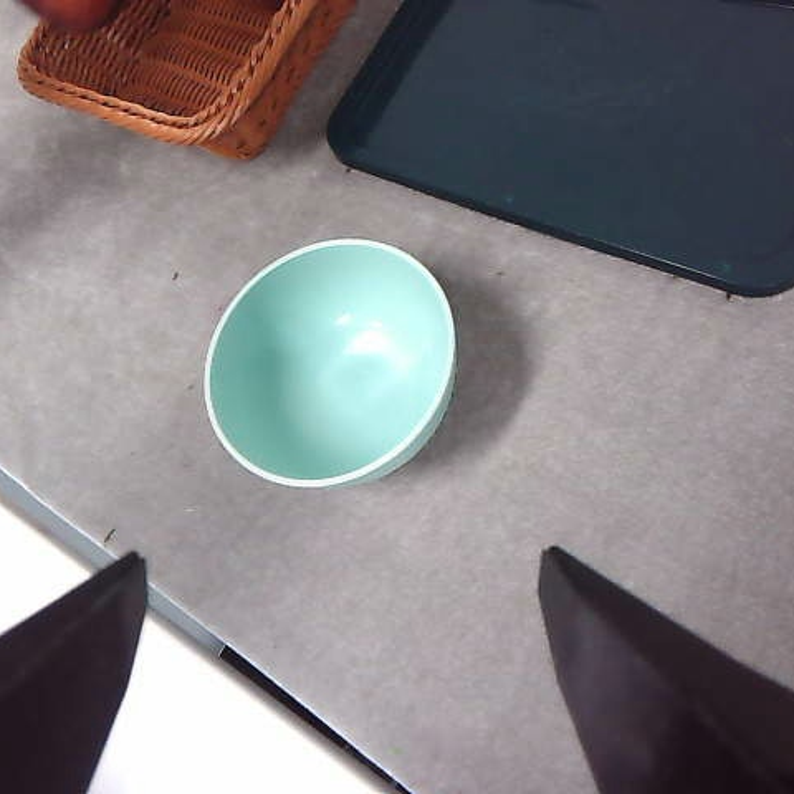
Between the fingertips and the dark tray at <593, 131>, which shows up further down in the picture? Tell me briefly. In the picture, the fingertips appear further down.
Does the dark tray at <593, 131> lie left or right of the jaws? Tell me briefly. Easy: right.
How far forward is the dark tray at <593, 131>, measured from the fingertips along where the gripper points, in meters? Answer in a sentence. That'd be 0.302 m.
